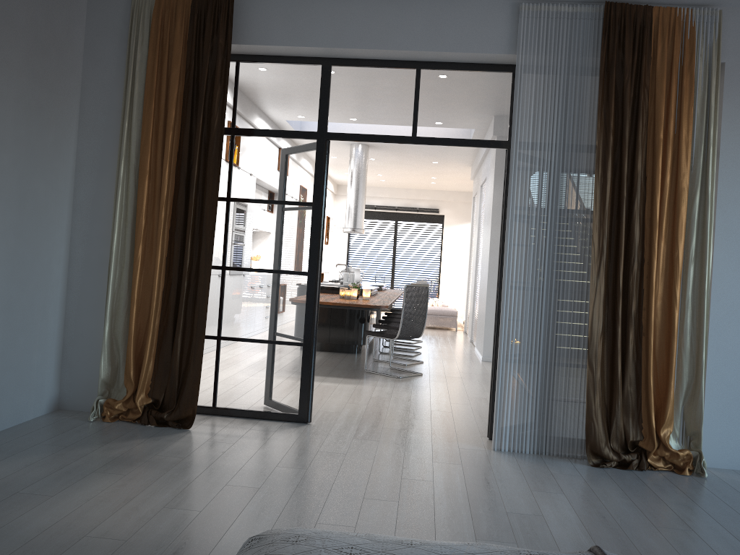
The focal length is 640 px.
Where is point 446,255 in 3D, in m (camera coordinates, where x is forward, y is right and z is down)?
(17.11, 2.04, -0.14)

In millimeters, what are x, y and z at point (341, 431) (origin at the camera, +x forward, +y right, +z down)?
(4543, -202, 1213)

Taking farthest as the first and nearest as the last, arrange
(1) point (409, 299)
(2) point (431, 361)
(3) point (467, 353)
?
(3) point (467, 353) → (2) point (431, 361) → (1) point (409, 299)

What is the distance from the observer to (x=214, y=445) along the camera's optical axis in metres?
4.01

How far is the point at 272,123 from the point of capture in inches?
188

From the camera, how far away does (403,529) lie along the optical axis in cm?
291

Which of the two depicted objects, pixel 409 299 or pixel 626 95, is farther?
pixel 409 299

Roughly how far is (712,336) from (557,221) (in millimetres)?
1278

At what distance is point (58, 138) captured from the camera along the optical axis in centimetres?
443

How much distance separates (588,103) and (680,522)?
8.57 ft

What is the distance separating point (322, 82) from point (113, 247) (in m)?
1.91

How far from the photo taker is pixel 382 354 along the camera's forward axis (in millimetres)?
8733

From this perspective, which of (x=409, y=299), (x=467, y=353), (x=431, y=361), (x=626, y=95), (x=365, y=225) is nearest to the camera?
(x=626, y=95)

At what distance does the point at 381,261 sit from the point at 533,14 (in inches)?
521

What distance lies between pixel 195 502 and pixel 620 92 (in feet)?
11.7

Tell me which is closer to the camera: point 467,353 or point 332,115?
point 332,115

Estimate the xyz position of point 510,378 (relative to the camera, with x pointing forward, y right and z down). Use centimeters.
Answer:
(432, 95, 79)

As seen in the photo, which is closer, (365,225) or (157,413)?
(157,413)

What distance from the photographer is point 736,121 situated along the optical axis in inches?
168

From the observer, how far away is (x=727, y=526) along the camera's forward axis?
3.21 m

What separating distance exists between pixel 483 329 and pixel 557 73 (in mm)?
5099

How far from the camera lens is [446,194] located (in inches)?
673

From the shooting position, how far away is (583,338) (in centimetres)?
427
